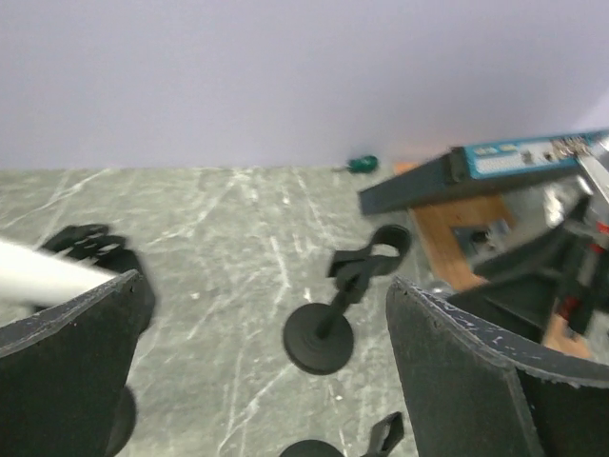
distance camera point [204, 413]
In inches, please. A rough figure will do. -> 21 in.
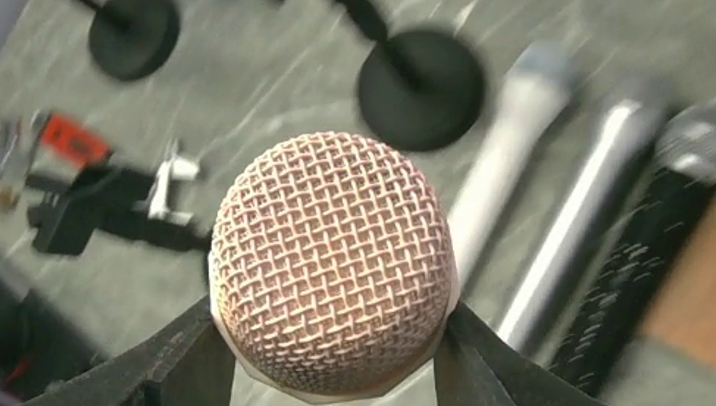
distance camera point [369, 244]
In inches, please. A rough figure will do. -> 5 in.
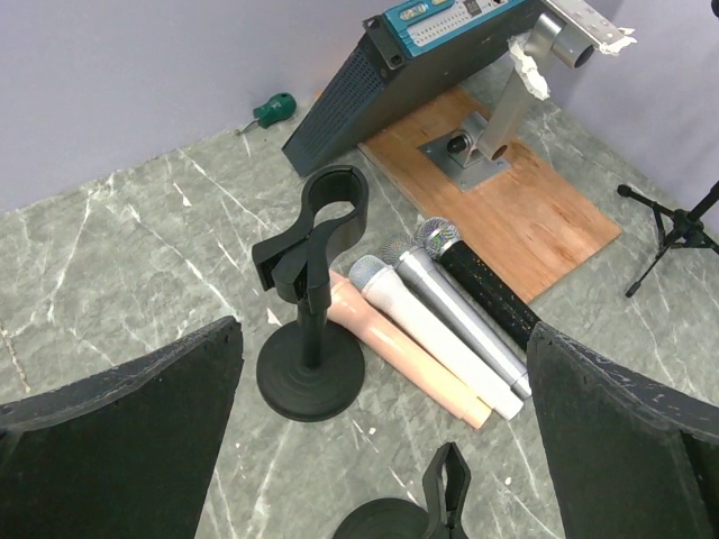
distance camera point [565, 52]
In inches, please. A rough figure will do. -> 18 in.
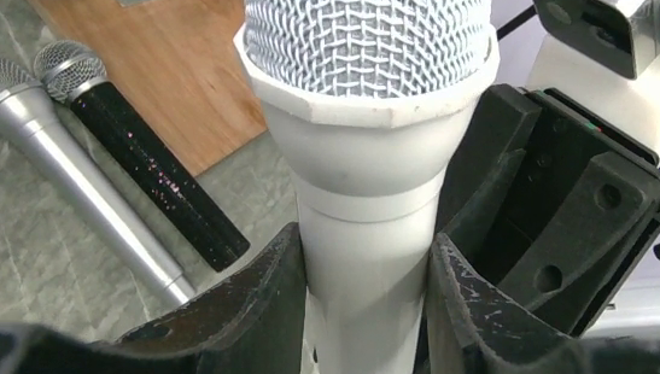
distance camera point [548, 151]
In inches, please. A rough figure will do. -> 7 in.
